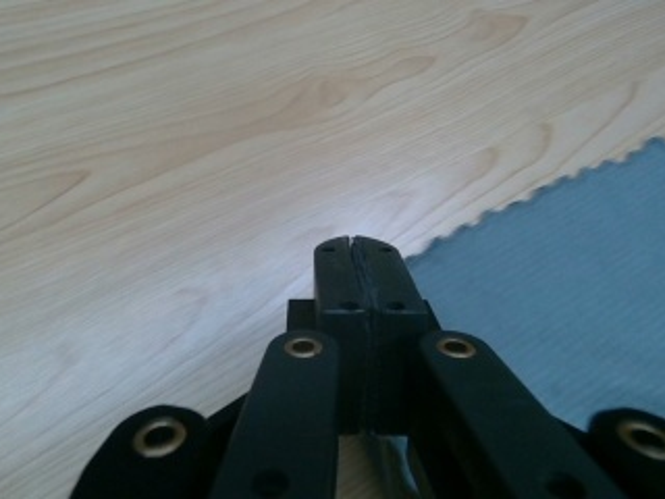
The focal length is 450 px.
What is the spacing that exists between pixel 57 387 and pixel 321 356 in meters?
0.098

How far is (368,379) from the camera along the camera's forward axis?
84 millimetres

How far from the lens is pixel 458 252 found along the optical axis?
0.169 m

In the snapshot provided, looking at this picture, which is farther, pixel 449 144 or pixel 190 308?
pixel 449 144

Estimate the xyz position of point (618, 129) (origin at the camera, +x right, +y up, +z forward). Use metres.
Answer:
(0.131, 0.055, 0.214)

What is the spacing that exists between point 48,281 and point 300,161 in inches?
3.87

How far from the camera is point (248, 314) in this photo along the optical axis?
146 mm

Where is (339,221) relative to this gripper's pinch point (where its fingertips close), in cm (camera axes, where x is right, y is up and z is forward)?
(-0.1, 1.8, 5.4)

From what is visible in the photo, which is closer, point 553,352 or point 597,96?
point 553,352

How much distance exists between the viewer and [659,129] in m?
0.218

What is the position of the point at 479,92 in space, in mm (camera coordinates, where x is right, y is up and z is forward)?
(68, 73, 212)

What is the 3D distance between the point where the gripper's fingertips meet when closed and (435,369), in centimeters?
4.7

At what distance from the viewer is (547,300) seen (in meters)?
0.165

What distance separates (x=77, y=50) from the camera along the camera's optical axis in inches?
7.40

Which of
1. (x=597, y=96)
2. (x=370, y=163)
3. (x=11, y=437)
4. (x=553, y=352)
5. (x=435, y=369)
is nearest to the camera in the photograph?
(x=435, y=369)

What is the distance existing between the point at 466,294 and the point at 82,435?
0.129 m

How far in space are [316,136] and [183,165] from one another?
55 mm

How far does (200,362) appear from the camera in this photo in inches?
5.35

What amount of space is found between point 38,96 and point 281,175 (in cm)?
10.4

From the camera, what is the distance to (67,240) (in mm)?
147

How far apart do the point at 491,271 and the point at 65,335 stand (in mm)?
145

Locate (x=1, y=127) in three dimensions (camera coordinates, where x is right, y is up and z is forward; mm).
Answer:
(-126, 46, 164)

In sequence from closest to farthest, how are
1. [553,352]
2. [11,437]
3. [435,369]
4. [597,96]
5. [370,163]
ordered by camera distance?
[435,369] → [11,437] → [553,352] → [370,163] → [597,96]

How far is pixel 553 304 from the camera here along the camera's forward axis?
165 mm

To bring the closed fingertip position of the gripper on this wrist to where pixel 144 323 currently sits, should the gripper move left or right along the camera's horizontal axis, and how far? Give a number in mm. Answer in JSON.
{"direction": "left", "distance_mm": 63}

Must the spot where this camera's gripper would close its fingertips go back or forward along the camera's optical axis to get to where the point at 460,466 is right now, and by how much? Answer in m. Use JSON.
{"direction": "back", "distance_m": 0.053}

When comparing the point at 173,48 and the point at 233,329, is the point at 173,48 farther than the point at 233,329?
Yes
